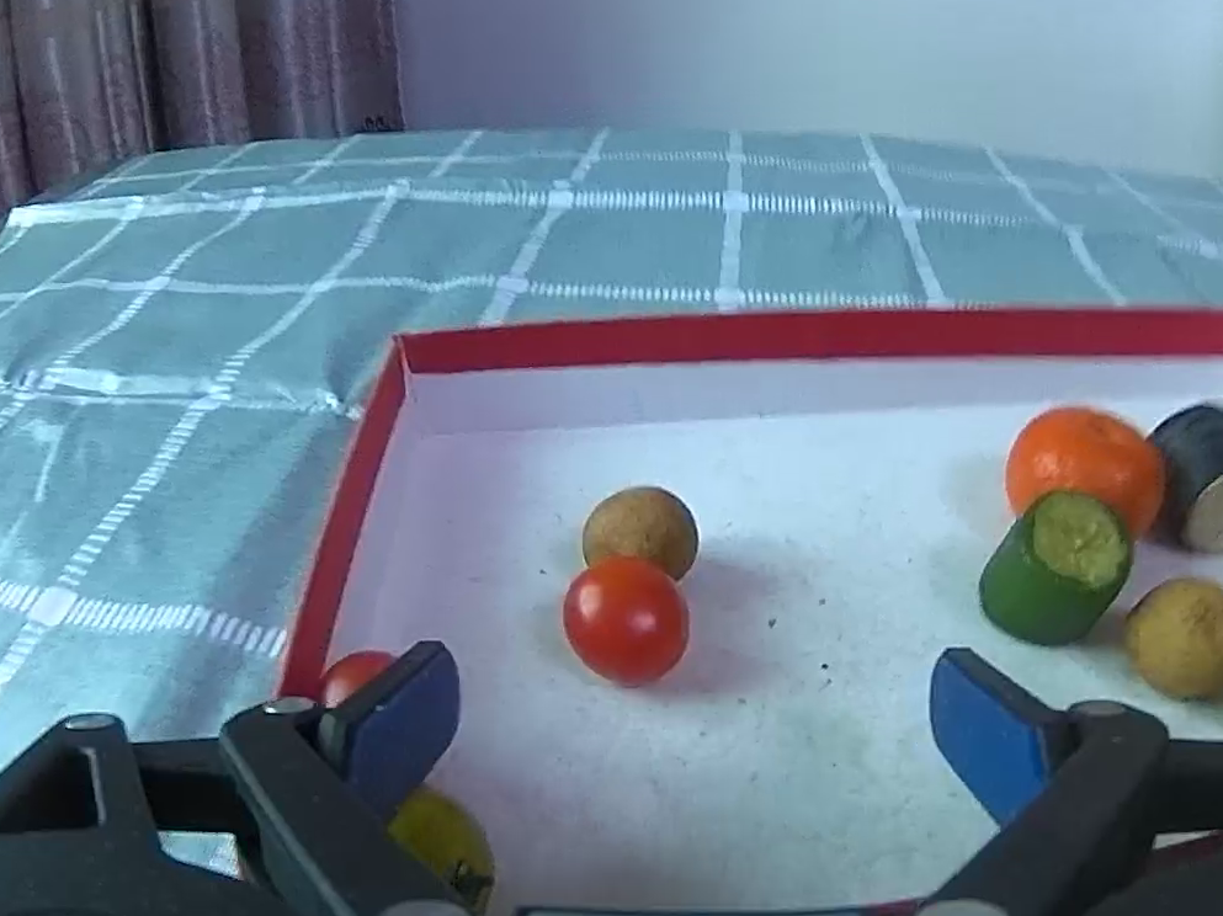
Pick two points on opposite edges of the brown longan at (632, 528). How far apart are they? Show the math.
Physical size ≈ 2.7 cm
Edge pixels: (585, 521), (697, 539)
Size in the image = √((697 − 585)² + (539 − 521)²) = 113 px
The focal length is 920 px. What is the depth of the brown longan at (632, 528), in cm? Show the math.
Distance from the camera = focal length × physical size ÷ size in the image = 920 × 2.7 ÷ 113 = 22.0 cm
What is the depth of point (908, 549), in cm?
23.9
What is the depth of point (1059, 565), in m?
0.198
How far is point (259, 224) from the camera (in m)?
0.451
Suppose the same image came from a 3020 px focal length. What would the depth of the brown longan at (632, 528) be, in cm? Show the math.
Distance from the camera = focal length × physical size ÷ size in the image = 3020 × 2.7 ÷ 113 = 72.2 cm
